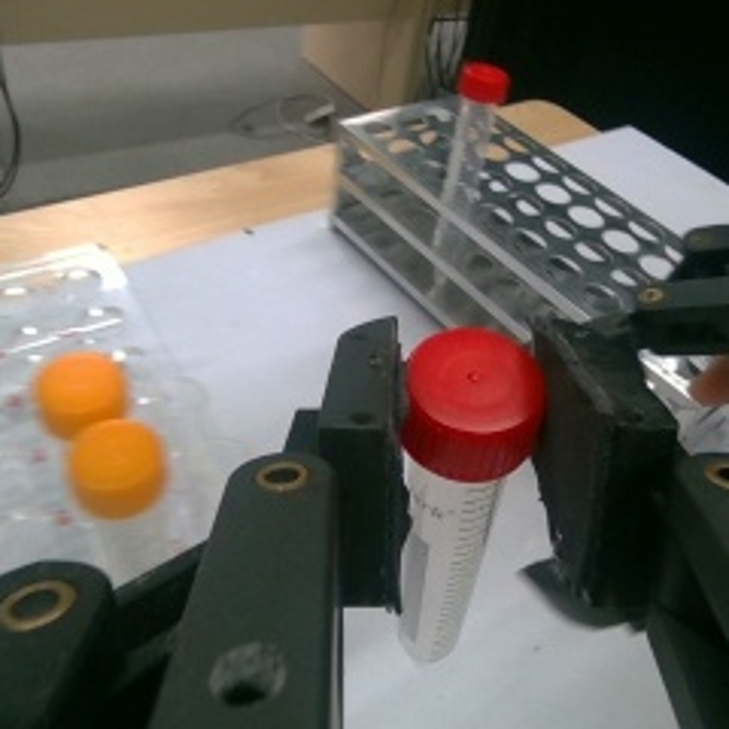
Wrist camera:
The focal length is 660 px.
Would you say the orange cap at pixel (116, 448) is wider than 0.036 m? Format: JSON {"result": false}
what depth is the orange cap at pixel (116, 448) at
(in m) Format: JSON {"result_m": 0.146}
